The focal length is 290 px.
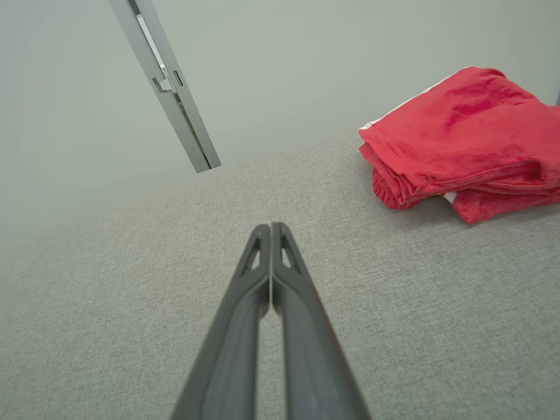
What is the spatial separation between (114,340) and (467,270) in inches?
11.04

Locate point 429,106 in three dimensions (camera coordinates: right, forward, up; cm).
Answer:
(13.8, 27.3, 9.6)

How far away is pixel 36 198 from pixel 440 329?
1.03 meters

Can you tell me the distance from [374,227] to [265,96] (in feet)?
1.83

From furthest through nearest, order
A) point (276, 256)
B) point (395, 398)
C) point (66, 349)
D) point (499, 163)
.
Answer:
point (66, 349)
point (499, 163)
point (395, 398)
point (276, 256)

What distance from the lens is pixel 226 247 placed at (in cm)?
28.8

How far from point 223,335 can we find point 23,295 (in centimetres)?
39.6

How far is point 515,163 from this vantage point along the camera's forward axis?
0.682ft

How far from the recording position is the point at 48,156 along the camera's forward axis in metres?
0.73

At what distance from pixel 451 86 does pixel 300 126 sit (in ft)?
1.68

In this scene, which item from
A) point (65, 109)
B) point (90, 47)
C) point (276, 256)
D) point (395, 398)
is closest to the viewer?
point (276, 256)

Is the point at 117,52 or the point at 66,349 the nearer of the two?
the point at 66,349

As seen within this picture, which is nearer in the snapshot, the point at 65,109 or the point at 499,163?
the point at 499,163

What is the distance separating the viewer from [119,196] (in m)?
0.81

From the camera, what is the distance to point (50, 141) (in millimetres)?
708

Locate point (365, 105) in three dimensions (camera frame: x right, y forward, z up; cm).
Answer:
(22.0, 75.7, 27.1)

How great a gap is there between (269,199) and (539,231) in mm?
236

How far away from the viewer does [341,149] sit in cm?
39.9

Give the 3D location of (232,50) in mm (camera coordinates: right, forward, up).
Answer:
(-109, 649, 366)

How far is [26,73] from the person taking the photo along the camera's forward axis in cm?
61.3

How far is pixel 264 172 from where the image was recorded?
0.40 meters

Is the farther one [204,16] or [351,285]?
[204,16]

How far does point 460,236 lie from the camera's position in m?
0.23
